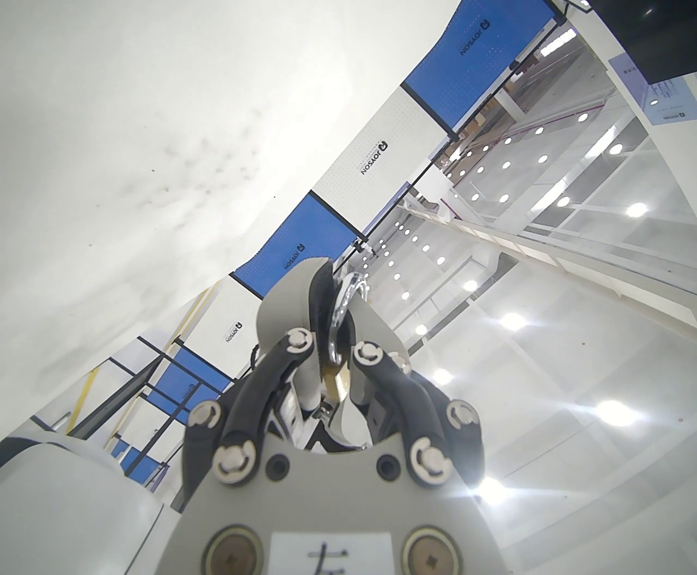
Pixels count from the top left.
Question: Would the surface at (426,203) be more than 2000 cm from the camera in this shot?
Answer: no

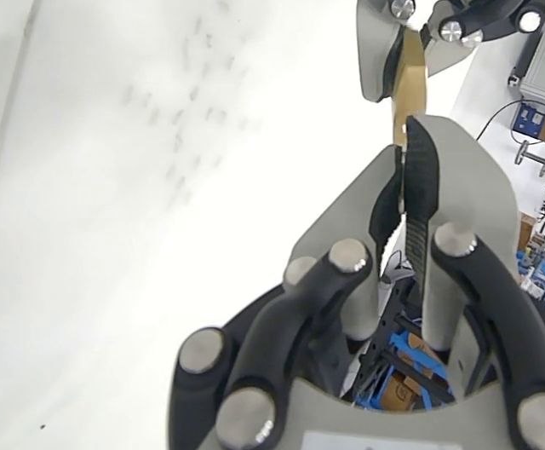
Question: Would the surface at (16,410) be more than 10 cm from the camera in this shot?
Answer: yes

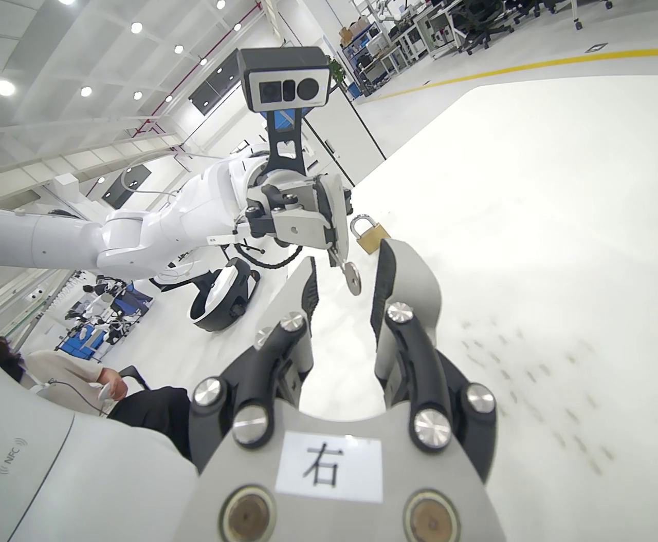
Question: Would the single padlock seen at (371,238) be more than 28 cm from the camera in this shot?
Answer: yes

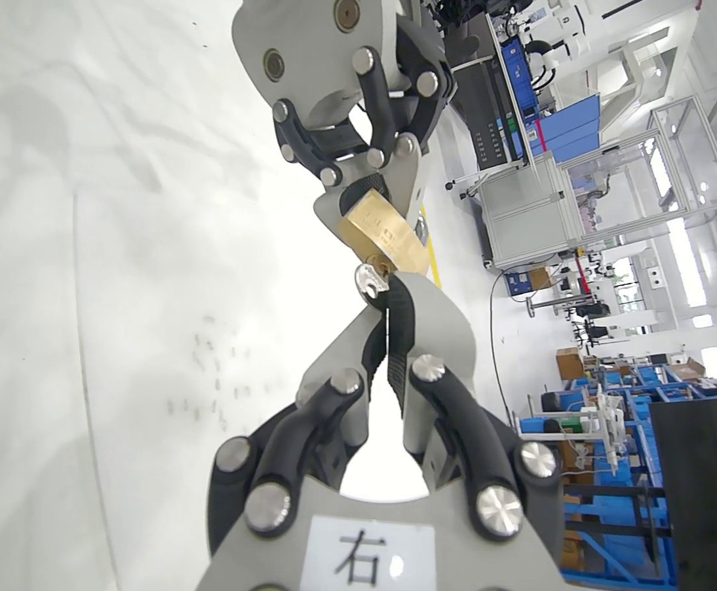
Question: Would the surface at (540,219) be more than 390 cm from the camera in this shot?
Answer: no

